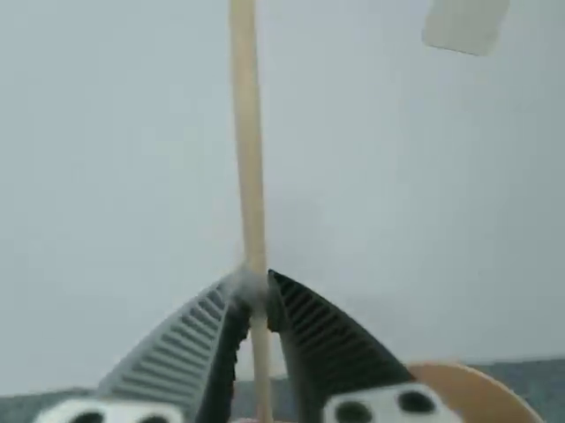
line length the point at x=525, y=236 to the pale wall at pixel x=106, y=176 - 0.40 m
farther one between the pale wall at pixel x=106, y=176 and the point at x=40, y=33 - the pale wall at pixel x=106, y=176
the point at x=525, y=236 distance to camera - 0.40 m
the point at x=40, y=33 to the point at x=172, y=248 dist - 0.18 m
the point at x=192, y=105 → the point at x=56, y=35 length - 0.09 m
